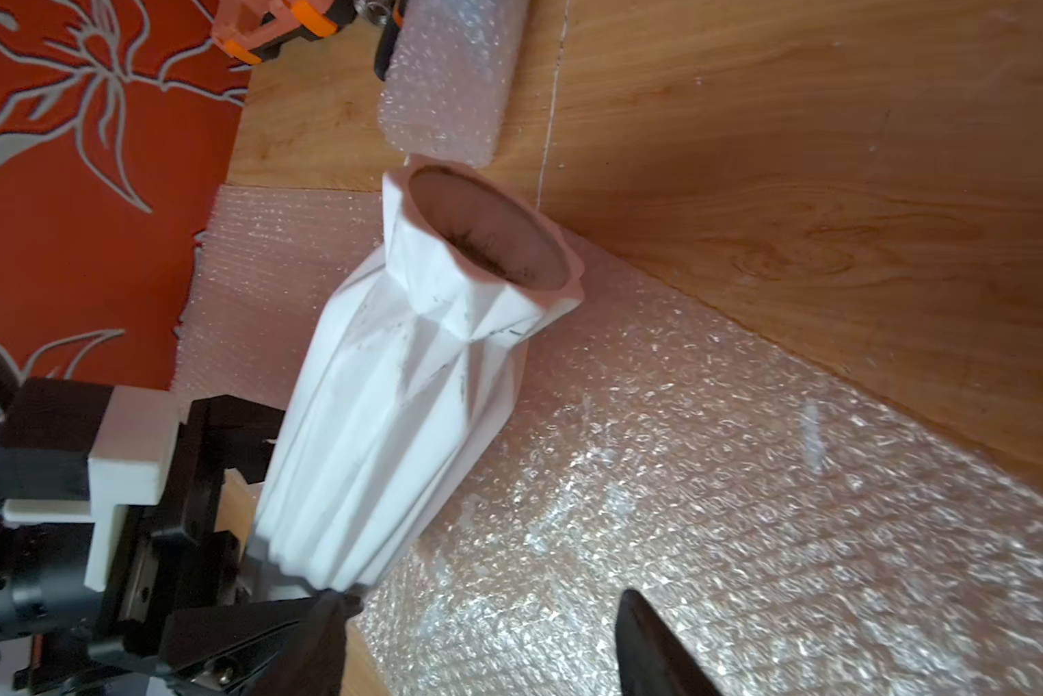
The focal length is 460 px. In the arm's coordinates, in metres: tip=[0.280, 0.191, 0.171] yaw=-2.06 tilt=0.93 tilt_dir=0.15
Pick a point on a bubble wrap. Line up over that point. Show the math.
Bubble wrap: at (457, 46)
Going straight down, the gripper lands at: (695, 538)
Error right in the picture ≈ -0.103 m
Error up in the picture ≈ 0.275 m
Picture right, in the arm's axes = (cos(yaw), sin(yaw)) = (cos(-2.06), sin(-2.06)) = (-0.470, -0.883)
Picture up, in the arm's axes = (-sin(yaw), cos(yaw)) = (0.883, -0.470)
Move = error right · picture right + error up · picture up = -0.103 · (-0.470, -0.883) + 0.275 · (0.883, -0.470) = (0.291, -0.038) m
Goal = tip + move = (0.280, 0.191) + (0.291, -0.038) = (0.571, 0.153) m
Distance to move = √(0.291² + (-0.038)²) = 0.293 m
Lined up before the move (within 0.02 m)? 0.293 ≥ 0.02, so no
